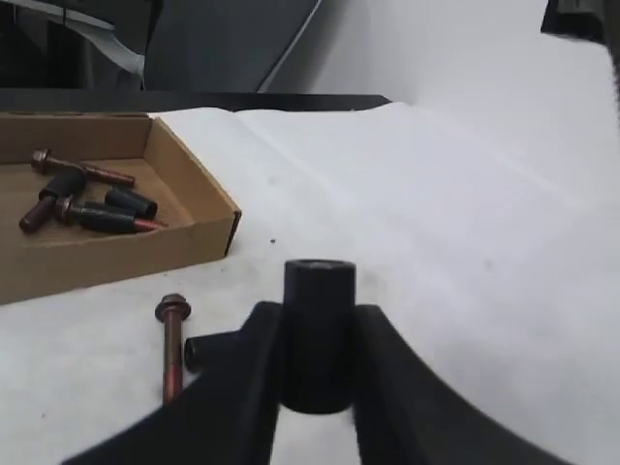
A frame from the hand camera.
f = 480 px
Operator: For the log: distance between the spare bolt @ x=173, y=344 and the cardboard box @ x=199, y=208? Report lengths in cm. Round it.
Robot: 13cm
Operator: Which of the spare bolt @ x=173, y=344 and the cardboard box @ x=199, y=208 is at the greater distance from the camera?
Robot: The cardboard box
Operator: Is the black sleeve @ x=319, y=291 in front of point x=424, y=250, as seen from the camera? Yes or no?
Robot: Yes
